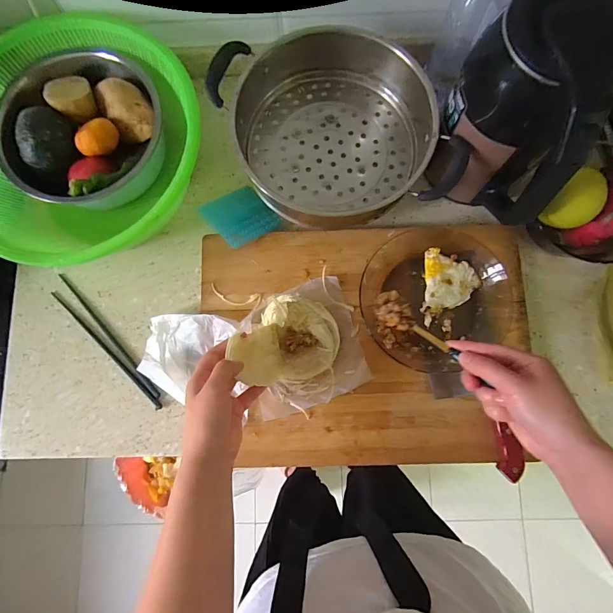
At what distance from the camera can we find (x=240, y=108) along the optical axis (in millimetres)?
477

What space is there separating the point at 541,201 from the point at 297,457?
0.422 metres

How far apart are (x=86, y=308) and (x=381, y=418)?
0.450 meters

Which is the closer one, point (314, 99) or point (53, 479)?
point (314, 99)

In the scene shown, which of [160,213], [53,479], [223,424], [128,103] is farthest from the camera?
[53,479]

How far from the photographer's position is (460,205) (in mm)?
545

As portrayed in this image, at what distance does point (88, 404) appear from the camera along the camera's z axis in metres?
0.513

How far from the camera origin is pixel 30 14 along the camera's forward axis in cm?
48.4

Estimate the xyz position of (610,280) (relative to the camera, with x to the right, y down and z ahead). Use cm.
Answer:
(42.1, -3.6, 50.4)

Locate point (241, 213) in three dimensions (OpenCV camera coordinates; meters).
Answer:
(-0.092, -0.132, 0.518)

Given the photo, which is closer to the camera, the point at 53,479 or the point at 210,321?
the point at 210,321

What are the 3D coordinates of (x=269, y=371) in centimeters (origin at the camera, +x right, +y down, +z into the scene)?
(-4.6, 8.2, 45.6)

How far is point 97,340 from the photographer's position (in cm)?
52.1

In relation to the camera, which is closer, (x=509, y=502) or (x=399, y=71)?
(x=399, y=71)

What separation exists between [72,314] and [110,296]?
0.060 m

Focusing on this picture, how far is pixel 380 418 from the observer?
0.479 m

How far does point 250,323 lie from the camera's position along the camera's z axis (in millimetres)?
484

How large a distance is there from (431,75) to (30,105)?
0.568m

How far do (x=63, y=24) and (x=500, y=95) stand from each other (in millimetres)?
570

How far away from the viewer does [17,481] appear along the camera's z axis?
1.321 metres

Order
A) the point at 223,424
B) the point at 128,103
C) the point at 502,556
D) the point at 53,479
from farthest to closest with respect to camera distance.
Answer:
the point at 53,479 > the point at 502,556 > the point at 128,103 > the point at 223,424

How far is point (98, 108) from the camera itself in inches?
20.92

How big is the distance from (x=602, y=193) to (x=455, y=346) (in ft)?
0.912
